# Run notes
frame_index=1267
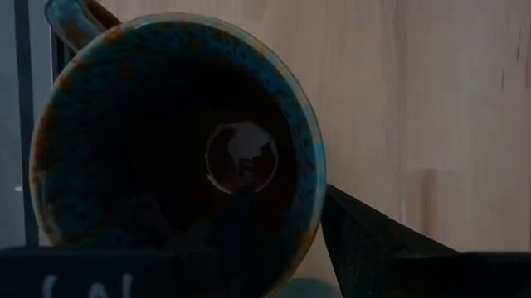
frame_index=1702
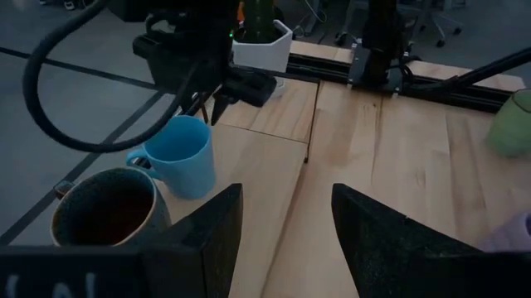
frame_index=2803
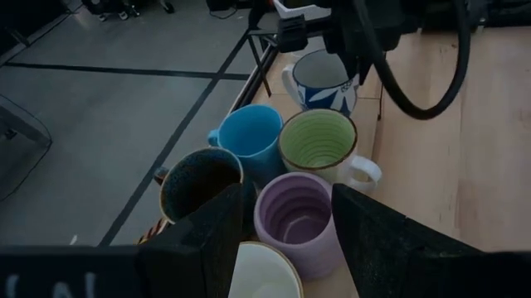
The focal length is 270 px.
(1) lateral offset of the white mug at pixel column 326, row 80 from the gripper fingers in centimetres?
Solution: 6.6 cm to the right
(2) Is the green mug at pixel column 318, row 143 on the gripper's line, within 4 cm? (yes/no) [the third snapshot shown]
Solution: No
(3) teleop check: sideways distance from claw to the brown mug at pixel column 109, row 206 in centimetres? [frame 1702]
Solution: 19.3 cm to the left
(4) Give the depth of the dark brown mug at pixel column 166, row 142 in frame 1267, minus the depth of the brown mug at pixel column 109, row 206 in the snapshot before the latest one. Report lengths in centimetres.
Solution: -16.1 cm
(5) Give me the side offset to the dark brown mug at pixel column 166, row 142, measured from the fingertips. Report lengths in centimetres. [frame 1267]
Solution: 6.5 cm to the left
